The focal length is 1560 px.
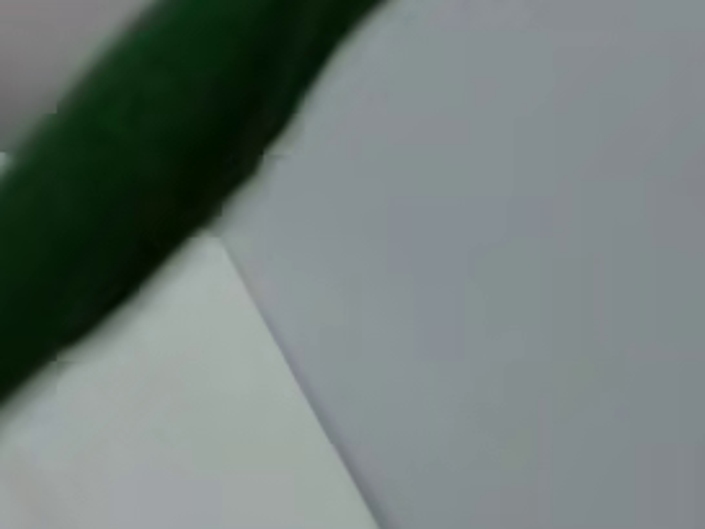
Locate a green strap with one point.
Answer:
(171,143)

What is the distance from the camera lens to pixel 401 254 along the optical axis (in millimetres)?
607

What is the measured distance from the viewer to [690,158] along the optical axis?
0.492m

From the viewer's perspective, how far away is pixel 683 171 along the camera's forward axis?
49.2cm

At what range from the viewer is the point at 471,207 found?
1.898 ft

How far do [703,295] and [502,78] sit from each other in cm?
13.8

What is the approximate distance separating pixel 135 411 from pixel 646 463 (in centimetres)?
18.2

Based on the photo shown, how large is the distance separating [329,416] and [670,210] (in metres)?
0.184

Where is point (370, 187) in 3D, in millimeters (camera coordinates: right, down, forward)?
(7, -31, 634)

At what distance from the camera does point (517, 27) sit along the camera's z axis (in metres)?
0.577

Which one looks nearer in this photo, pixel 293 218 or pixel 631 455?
pixel 631 455

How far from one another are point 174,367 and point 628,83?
200 millimetres

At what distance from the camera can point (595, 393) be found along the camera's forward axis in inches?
19.82

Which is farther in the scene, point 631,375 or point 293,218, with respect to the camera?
point 293,218

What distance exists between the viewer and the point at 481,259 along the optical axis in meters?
0.566

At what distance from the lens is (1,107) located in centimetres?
72.5

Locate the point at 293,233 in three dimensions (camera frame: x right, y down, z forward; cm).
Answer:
(-2.6, -1.3, 67.5)
